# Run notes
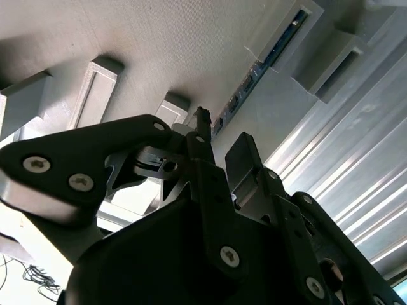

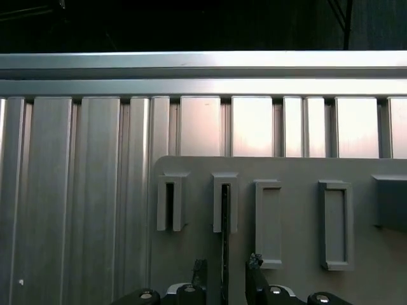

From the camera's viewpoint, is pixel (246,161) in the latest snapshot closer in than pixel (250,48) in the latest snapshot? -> yes
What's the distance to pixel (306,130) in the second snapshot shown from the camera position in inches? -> 8in
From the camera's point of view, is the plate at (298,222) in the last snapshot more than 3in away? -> yes
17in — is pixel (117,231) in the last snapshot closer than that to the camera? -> yes
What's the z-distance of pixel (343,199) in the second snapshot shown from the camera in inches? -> 7in
